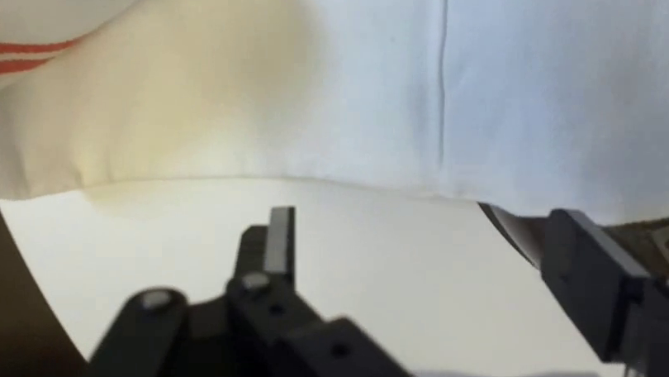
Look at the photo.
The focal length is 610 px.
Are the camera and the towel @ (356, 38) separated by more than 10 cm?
yes

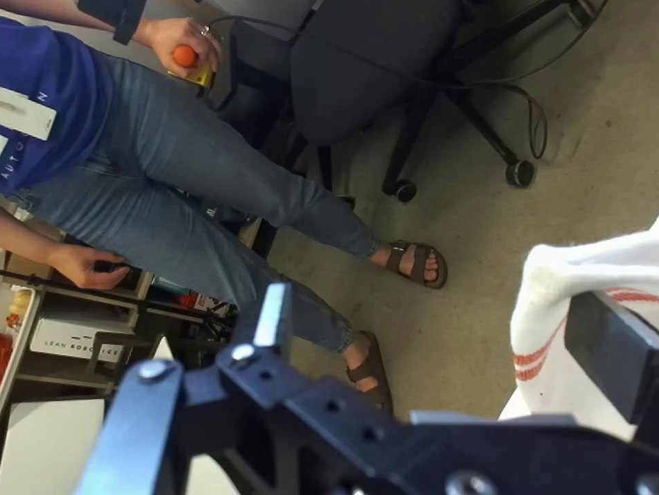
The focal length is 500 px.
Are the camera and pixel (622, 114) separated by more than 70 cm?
yes

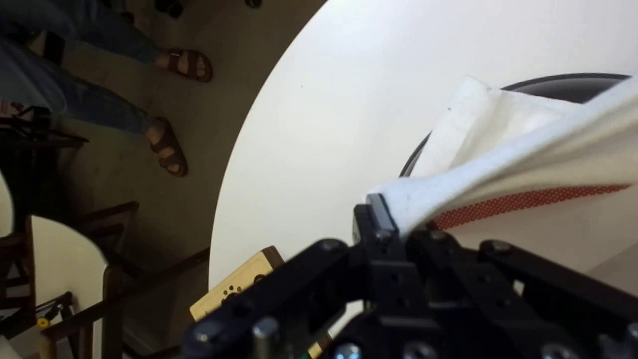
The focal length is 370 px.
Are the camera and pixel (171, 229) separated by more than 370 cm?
no

